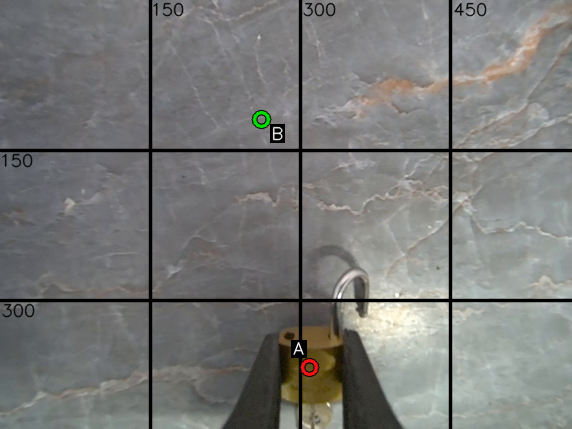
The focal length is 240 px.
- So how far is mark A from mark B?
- The distance of mark A from mark B is about 8.4 cm.
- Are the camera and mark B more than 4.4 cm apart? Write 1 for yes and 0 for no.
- 1
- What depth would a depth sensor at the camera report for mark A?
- Judging by eye, mark A is 7.7 cm from the camera.
